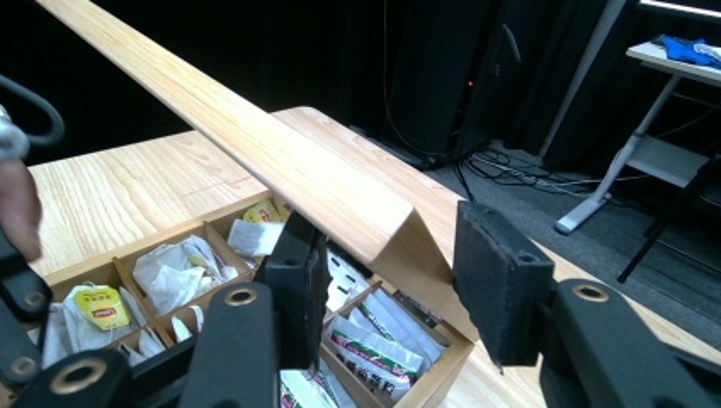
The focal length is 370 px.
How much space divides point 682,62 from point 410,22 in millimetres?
943

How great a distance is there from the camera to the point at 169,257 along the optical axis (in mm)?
284

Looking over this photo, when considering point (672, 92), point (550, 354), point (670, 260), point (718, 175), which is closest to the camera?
point (550, 354)

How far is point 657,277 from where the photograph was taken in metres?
1.484

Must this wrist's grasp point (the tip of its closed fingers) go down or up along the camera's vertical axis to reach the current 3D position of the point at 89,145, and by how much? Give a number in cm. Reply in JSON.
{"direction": "up", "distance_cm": 14.9}

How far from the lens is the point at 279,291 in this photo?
0.072 m

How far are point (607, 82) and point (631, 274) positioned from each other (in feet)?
3.039

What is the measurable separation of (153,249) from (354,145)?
0.382 m

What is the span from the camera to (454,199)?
52.2cm

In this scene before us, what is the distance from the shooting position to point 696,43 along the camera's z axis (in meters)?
1.199

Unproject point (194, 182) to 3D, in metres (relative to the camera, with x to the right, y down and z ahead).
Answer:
(-0.211, -0.027, 0.471)

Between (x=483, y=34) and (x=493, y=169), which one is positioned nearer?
(x=483, y=34)

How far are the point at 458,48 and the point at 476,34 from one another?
88 millimetres

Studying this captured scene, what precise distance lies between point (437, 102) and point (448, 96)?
0.186ft

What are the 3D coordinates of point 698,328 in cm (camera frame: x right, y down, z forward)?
(119.1, 44.1, 129.5)

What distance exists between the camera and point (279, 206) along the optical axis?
348 mm

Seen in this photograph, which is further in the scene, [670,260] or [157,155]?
[670,260]

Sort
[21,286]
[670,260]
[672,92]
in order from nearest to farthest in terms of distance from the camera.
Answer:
[21,286] < [672,92] < [670,260]

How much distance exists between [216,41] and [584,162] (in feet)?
6.322

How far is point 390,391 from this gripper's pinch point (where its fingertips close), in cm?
15.4

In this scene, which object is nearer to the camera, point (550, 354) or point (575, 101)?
point (550, 354)

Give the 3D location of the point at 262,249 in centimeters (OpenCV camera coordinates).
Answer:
(-8.2, 3.8, 31.1)

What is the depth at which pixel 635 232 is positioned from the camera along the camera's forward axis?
5.629ft

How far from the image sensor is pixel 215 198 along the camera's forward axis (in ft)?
1.483

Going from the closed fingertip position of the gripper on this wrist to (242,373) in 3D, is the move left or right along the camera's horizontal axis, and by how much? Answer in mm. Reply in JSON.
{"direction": "left", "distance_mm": 25}

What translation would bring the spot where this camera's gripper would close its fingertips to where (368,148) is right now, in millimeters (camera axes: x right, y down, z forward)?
(5, -97, 493)

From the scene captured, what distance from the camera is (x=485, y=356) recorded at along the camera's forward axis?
330 mm
